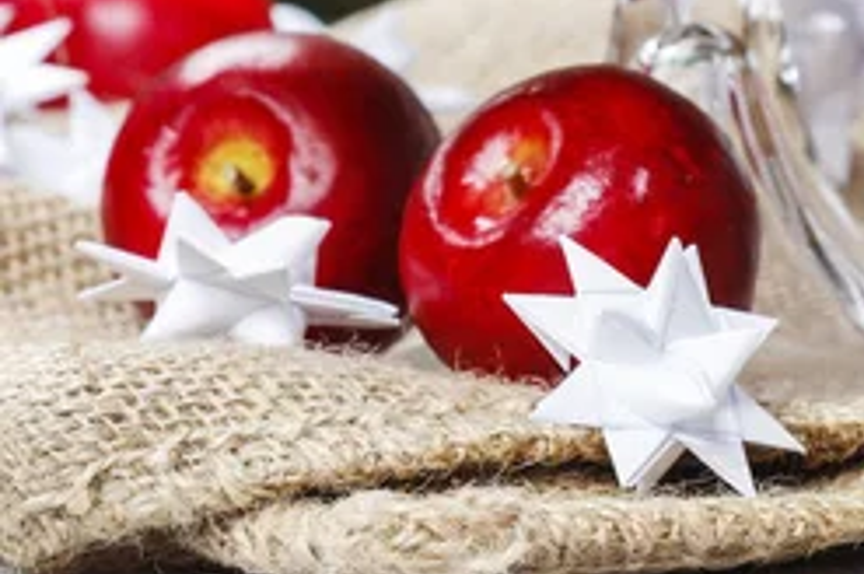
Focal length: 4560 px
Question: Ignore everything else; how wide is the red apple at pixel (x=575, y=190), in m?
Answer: About 0.062 m

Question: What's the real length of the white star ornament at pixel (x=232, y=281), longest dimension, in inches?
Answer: About 2.3 in

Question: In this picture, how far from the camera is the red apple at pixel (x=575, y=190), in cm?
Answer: About 80.8 cm

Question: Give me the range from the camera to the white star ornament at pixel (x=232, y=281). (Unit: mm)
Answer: About 819 mm

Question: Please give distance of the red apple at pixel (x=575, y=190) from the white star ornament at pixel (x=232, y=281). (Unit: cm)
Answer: About 6.5 cm

